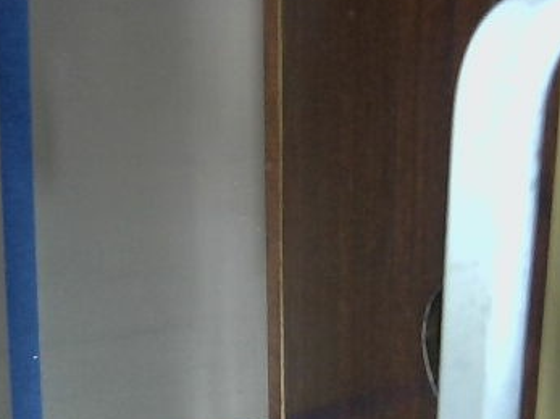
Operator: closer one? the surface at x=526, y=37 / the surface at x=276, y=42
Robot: The surface at x=526, y=37.
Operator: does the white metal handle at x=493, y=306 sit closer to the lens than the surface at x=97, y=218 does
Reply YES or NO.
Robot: YES.
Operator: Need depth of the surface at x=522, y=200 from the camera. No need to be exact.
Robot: Approx. 12 centimeters.
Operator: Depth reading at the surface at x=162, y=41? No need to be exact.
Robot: Approx. 25 centimeters.
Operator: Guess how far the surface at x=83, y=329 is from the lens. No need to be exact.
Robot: Approx. 26 centimeters.
